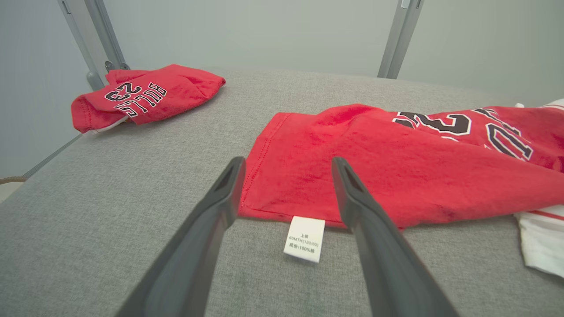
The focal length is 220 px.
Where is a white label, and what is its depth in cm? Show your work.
Location: (304, 238)
Opposite edges: (301, 258), (307, 218)
Size in pixels = √((307 - 301)² + (258 - 218)²) = 40 px
True size ≈ 3.0 cm
Depth = focal length · true size / size in pixels = 220 · 3.0 / 40 = 16.5 cm
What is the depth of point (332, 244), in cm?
16.9
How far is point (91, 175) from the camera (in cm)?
21.8
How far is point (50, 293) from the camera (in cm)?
14.6
